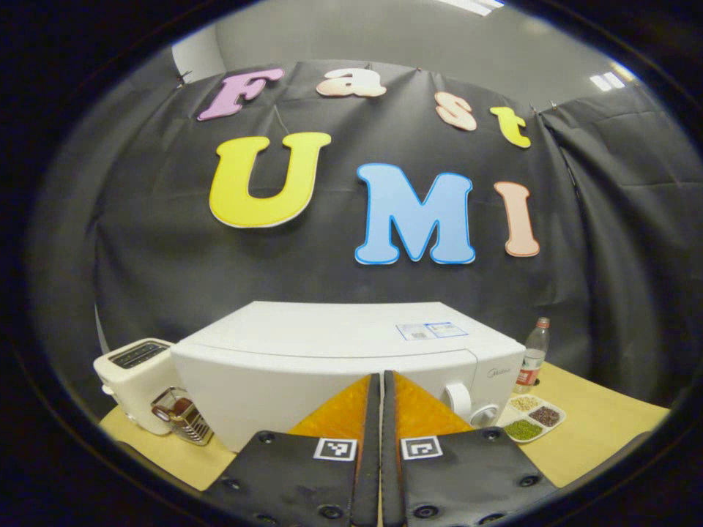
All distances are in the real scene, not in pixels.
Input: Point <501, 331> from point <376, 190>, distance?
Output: 63.1 cm.
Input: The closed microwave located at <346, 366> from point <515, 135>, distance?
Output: 119.7 cm.
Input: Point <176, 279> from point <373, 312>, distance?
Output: 54.1 cm.
